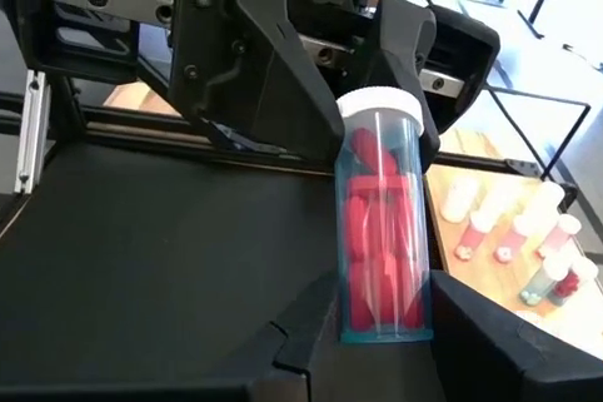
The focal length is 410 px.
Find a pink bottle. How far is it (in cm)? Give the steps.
Position in the image: (519, 232)
Edge pixels: (499, 262), (528, 216)
Size in pixels = √((528 − 499)² + (262 − 216)²) = 54 px
Actual size ≈ 6.6 cm
Depth = focal length × actual size ÷ size in pixels = 410 × 6.6 ÷ 54 = 50.1 cm
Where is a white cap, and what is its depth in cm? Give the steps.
Position in the image: (377, 98)
Edge pixels: (340, 96), (422, 114)
Size in pixels = √((422 − 340)² + (114 − 96)²) = 84 px
Actual size ≈ 2.4 cm
Depth = focal length × actual size ÷ size in pixels = 410 × 2.4 ÷ 84 = 11.7 cm
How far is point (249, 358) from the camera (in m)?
0.062
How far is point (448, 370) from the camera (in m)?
0.086
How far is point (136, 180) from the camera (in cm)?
56.4
